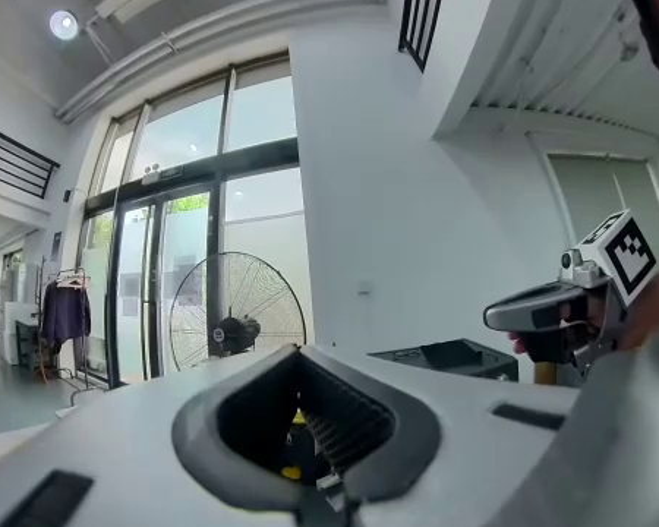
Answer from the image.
Pick the farther one: the spot at <336, 395> or the spot at <343, 148>. Use a full sentence.
Answer:
Comparing the spot at <336, 395> with the spot at <343, 148>, the object at greater depth is the spot at <343, 148>.
Pick the farther one: the spot at <132, 113> or the spot at <135, 227>. Use a full sentence.
Answer:
Comparing the spot at <132, 113> with the spot at <135, 227>, the object at greater depth is the spot at <132, 113>.
Pick the farther one: the spot at <180, 70> or the spot at <463, 328>. Use a full sentence.
Answer:
Comparing the spot at <180, 70> with the spot at <463, 328>, the object at greater depth is the spot at <180, 70>.
Tell me if the spot at <363, 154> is nearer to the camera than 0.83 m. Write 1 for yes and 0 for no.
Answer:
0
Roughly how far is the spot at <135, 227> from the spot at <343, 148> in the actual scene? Use a full sentence.
Answer:
The real-world distance between the spot at <135, 227> and the spot at <343, 148> is approximately 2.55 m.
Say how far the spot at <132, 113> is from the spot at <180, 70>. Use a full sentence.
Answer:
The vector from the spot at <132, 113> to the spot at <180, 70> has a length of 1.33 m.
